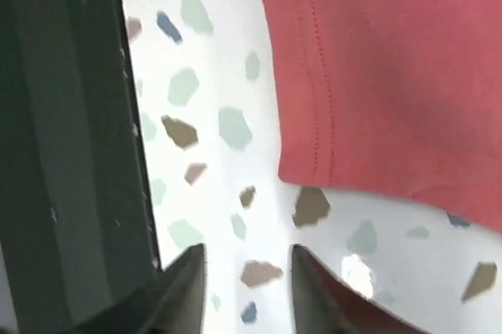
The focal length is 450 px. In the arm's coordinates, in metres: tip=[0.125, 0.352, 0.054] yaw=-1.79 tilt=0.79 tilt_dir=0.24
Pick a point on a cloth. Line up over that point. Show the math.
Cloth: at (439, 49)
Going straight down, the gripper lands at: (291, 227)
Error right in the picture ≈ 0.054 m
Error up in the picture ≈ 0.069 m
Picture right, in the arm's axes = (cos(yaw), sin(yaw)) = (cos(-1.79), sin(-1.79)) = (-0.217, -0.976)
Picture up, in the arm's axes = (-sin(yaw), cos(yaw)) = (0.976, -0.217)
Move = error right * picture right + error up * picture up = 0.054 * (-0.217, -0.976) + 0.069 * (0.976, -0.217) = (0.056, -0.068) m
New position = tip + move = (0.125, 0.352) + (0.056, -0.068) = (0.181, 0.284) m
Distance to move = sqrt(0.056^2 + (-0.068)^2) = 0.088 m
Lined up to begin with (within 0.02 m)? 0.088 >= 0.02, so no
